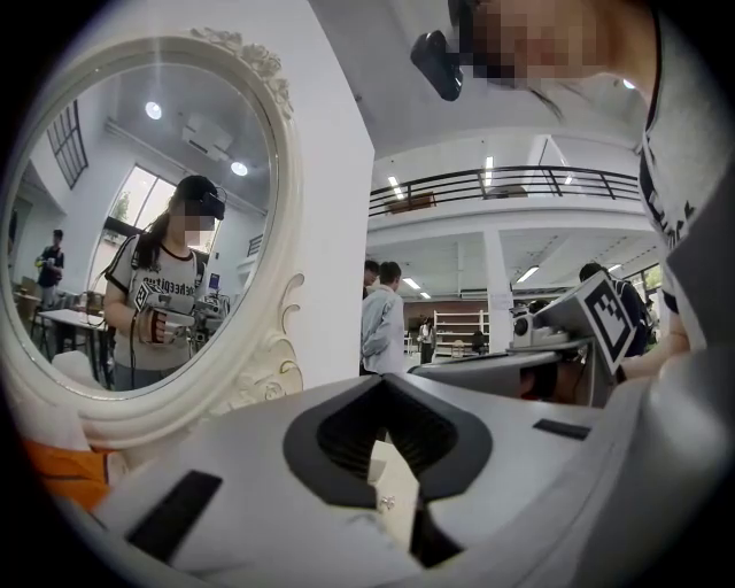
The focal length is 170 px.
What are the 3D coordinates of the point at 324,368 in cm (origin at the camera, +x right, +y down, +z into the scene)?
(-12.9, 19.3, 40.8)

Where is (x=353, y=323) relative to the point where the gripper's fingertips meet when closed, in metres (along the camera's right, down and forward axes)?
(-0.081, 0.049, 0.444)

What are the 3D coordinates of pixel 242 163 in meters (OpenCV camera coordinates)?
(-0.239, -0.232, 0.223)

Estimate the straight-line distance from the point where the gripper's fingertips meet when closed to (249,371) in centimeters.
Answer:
24.6

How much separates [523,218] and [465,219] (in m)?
0.723

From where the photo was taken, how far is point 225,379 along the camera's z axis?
0.588 feet

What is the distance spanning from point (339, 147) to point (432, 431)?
0.706 m

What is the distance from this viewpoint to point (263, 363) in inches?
9.71

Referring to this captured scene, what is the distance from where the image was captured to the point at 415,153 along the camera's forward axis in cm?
203.9

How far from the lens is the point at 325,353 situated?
1.371 feet

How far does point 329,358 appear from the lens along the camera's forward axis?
1.408 feet

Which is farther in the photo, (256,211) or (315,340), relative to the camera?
(315,340)

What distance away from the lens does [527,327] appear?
12.3cm

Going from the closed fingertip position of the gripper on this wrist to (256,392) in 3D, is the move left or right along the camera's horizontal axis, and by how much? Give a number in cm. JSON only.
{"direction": "left", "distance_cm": 19.5}

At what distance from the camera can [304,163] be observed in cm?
34.9

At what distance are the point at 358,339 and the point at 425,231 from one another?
165.2cm

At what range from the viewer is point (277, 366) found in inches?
10.65

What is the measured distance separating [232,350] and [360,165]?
75.1cm

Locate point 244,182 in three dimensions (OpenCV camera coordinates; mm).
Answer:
(-233, -196, 233)

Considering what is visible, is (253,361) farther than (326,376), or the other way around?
(326,376)

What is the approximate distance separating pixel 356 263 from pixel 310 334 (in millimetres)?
303

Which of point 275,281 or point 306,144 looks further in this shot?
point 306,144

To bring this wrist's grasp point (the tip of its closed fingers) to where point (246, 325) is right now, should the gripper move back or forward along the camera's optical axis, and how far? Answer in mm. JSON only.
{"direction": "forward", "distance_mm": 108}

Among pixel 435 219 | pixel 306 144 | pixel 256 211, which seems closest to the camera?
pixel 256 211

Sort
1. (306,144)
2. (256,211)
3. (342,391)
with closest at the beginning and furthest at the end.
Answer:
(342,391) → (256,211) → (306,144)

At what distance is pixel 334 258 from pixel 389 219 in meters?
1.663

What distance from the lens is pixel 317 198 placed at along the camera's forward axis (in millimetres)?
400
